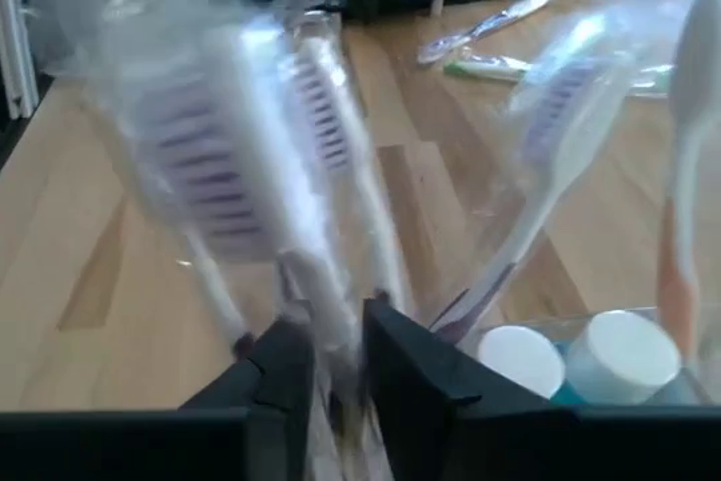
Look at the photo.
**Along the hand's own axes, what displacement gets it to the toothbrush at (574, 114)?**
5.7 centimetres right / 4.8 centimetres up / 1.5 centimetres forward

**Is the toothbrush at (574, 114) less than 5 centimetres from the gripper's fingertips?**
nope

